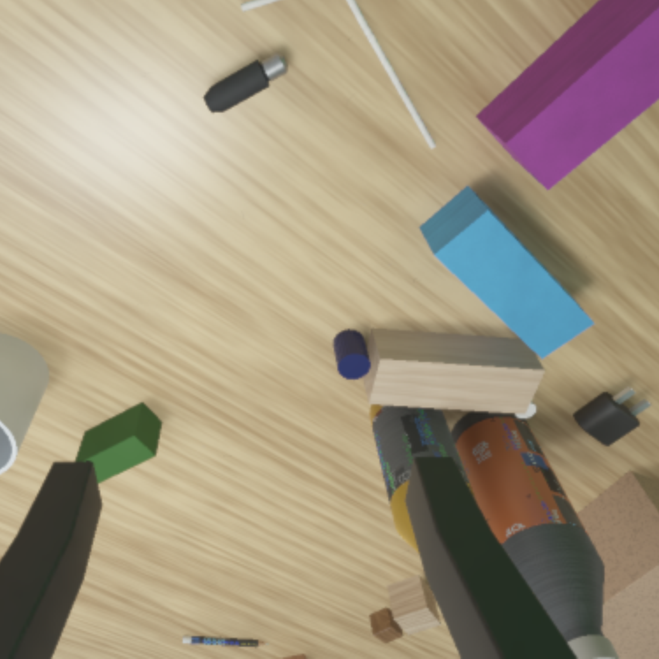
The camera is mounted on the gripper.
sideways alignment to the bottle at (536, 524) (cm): right: 19.3
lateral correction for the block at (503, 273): right
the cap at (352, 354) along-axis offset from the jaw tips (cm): 26.4
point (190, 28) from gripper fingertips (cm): 30.1
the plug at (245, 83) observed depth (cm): 34.3
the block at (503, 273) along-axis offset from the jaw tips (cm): 25.3
